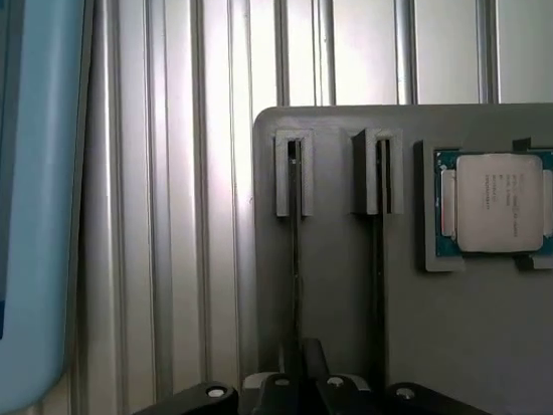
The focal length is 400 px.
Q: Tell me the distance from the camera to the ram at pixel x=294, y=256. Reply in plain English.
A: Around 179 millimeters.
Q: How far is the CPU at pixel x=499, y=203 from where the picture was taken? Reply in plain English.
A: I'd say 170 millimeters.
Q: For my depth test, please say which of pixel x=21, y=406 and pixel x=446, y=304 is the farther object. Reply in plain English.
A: The farther one is pixel x=446, y=304.
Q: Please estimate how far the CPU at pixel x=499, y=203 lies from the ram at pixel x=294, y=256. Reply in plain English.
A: Roughly 91 millimeters in a straight line.
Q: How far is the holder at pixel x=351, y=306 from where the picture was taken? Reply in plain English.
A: Depth: 183 millimeters.
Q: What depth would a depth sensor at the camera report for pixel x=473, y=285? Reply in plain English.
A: Looks like 184 millimeters.
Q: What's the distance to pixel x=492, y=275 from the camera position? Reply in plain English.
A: Somewhere near 184 millimeters.
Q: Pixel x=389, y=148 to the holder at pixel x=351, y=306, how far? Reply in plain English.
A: ~74 millimeters
